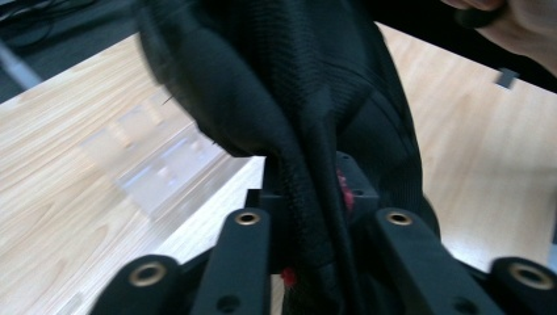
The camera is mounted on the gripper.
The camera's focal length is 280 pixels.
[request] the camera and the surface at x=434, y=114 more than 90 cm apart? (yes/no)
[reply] No
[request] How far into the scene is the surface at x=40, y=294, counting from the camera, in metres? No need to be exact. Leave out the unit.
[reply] 0.24
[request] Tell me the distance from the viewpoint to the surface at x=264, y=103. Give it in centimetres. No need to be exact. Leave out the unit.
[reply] 8
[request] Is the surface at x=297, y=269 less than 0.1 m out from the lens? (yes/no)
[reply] Yes
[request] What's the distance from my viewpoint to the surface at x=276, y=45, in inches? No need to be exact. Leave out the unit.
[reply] 3
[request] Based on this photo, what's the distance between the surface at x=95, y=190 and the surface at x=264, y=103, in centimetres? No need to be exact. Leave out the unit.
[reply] 29
